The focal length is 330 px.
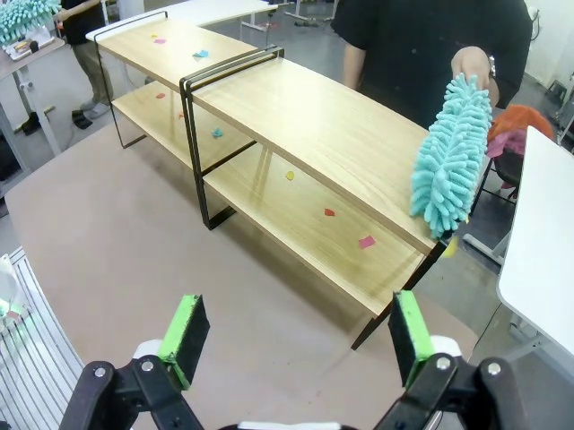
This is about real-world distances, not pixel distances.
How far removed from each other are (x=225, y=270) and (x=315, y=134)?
328mm

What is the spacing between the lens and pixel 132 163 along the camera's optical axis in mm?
762

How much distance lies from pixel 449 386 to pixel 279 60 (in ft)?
1.763

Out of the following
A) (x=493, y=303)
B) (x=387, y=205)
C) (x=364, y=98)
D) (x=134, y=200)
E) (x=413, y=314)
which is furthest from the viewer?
(x=493, y=303)

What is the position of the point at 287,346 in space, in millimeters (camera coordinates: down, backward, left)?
(204, -525, -9)

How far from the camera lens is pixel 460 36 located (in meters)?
0.503

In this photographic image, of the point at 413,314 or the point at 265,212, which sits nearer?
the point at 413,314

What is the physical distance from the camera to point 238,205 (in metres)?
0.545

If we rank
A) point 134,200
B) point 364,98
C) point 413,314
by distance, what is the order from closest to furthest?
point 413,314 < point 364,98 < point 134,200

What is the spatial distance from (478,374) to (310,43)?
10.965ft

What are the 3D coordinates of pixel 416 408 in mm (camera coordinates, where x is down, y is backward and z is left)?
(48, -72, -35)

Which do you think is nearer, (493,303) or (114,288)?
(114,288)

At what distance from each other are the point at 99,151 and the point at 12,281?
16.46 inches

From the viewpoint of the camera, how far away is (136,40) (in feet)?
1.845

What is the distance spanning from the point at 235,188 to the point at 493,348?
1.329 m

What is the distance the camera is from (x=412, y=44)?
1.901ft

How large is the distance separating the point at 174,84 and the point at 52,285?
46.5cm

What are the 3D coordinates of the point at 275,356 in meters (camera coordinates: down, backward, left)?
(0.219, -0.513, 0.010)

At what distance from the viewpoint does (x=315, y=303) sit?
0.575 metres

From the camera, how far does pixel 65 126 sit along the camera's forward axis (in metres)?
1.748

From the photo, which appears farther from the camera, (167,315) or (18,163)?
(18,163)

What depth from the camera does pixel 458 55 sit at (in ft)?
1.706

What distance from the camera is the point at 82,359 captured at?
0.466m
